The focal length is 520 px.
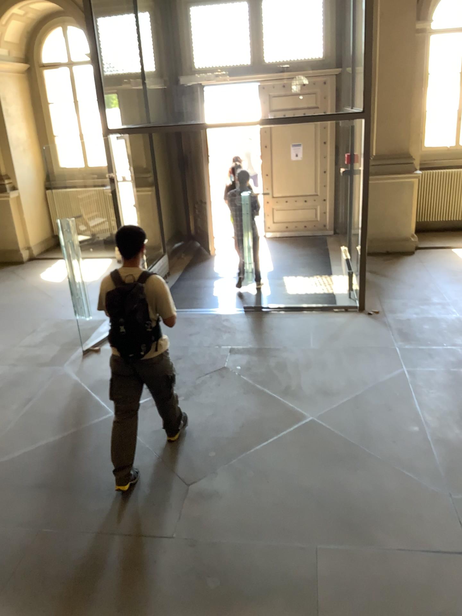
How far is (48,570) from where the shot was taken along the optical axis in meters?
3.08

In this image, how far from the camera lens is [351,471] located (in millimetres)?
3723

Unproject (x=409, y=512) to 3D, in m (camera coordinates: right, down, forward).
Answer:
(1.15, 1.36, 3.32)

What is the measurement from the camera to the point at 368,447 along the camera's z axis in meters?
3.96

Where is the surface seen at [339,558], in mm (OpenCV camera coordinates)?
(641, 1507, 3023)

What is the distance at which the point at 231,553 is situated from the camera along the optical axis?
122 inches

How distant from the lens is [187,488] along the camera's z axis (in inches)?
144

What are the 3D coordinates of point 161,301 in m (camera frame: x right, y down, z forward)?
(-0.46, 0.00, 3.49)

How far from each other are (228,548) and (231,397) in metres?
1.80

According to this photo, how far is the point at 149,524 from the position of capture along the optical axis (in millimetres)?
3361

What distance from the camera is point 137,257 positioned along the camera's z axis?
3.51 m

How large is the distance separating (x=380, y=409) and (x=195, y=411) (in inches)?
63.7

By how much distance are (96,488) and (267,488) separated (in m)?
1.23

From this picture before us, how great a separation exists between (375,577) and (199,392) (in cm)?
246

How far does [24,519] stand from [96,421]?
1194 mm

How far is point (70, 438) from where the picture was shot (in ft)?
14.2

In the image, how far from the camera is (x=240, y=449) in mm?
4047
